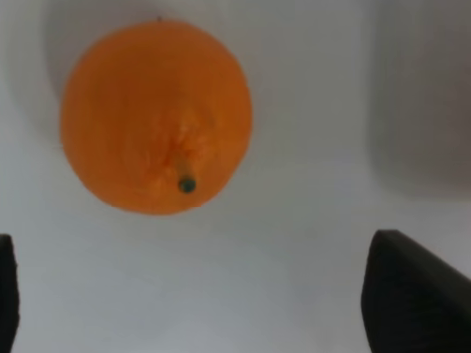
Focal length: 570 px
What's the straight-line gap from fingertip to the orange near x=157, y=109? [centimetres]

About 8.6cm straight-line.

